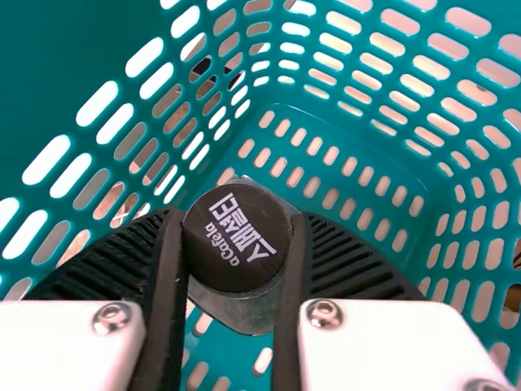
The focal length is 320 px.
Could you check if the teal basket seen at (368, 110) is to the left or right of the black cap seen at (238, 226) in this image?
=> Right
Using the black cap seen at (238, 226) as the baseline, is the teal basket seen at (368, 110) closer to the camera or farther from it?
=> Farther
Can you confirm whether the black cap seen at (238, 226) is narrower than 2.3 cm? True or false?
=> False
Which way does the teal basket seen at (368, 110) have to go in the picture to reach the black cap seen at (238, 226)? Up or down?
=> Down
